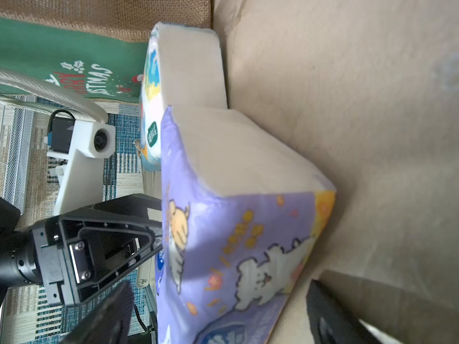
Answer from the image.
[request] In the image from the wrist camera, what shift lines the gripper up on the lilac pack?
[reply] 0.8 cm right, 5.0 cm up
